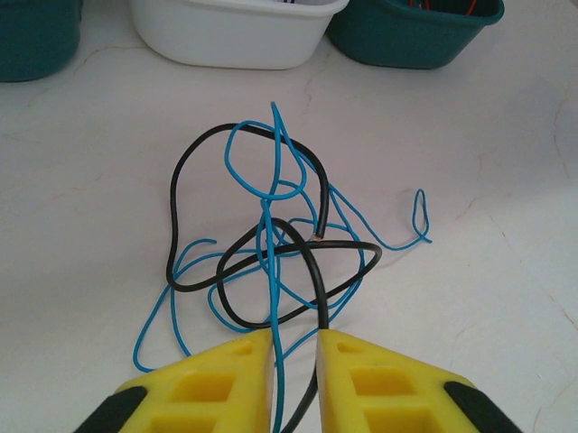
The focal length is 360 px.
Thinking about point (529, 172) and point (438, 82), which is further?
point (438, 82)

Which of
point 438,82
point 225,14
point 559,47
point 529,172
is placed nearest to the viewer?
point 225,14

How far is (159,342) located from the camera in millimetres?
175

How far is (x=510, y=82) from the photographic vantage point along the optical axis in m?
0.392

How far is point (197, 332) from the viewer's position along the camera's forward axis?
0.597 ft

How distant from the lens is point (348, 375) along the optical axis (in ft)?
0.221

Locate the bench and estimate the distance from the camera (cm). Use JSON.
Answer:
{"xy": [488, 271], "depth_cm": 25.7}

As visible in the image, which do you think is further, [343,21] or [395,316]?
[343,21]

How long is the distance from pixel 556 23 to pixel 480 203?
16.26 inches

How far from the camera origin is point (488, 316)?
0.785ft

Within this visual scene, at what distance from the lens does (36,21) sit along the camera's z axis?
18.5 centimetres

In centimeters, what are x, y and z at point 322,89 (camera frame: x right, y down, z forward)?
(2.8, -10.5, 29.5)

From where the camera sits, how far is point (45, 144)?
0.669 ft

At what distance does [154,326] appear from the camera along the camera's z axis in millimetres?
178

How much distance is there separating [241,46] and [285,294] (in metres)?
0.175

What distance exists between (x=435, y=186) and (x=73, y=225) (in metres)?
0.252

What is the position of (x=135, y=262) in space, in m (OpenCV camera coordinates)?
(-0.082, 0.025, 0.189)

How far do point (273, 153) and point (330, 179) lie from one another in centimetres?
4.4
